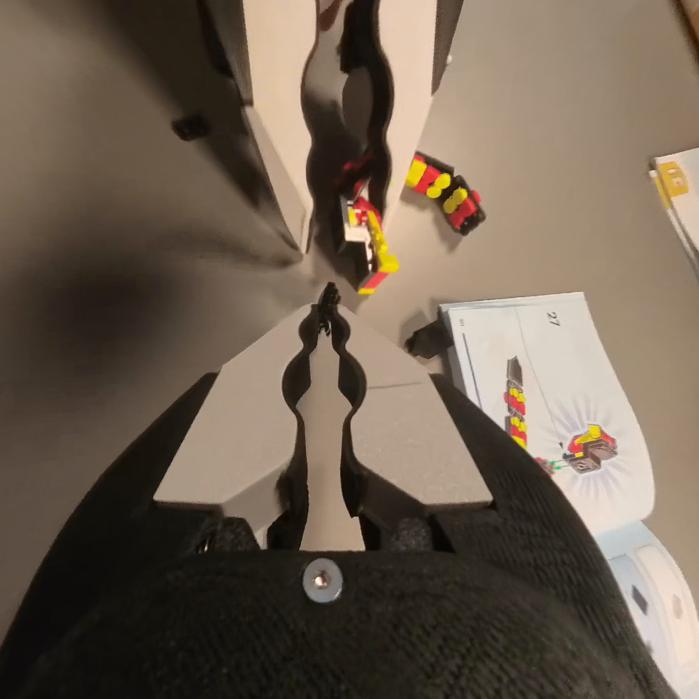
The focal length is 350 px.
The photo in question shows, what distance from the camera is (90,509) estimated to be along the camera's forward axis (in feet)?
0.200

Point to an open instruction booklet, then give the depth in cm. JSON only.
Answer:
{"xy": [540, 395], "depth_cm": 19.6}

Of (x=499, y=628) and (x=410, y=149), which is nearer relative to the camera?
(x=499, y=628)

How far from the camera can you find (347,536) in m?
0.163

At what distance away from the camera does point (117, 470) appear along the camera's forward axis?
68 mm

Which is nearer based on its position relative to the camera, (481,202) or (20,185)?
(20,185)

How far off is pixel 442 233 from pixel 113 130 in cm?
17.4

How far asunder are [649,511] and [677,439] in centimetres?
5.6

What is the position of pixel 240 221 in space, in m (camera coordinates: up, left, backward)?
(0.063, 0.054, -0.166)

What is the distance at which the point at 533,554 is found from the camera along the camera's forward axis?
6.0 centimetres

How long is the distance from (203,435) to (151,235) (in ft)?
0.392

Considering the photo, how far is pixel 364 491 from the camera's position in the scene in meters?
0.073

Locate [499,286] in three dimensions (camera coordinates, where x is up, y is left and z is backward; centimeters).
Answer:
(3.7, -8.6, -20.9)

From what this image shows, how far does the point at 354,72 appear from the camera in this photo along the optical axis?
6.22 inches

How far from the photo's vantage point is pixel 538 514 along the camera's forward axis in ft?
0.215

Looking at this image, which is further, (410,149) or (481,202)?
(481,202)

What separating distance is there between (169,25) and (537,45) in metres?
0.242

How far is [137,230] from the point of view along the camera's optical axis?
15.0 centimetres
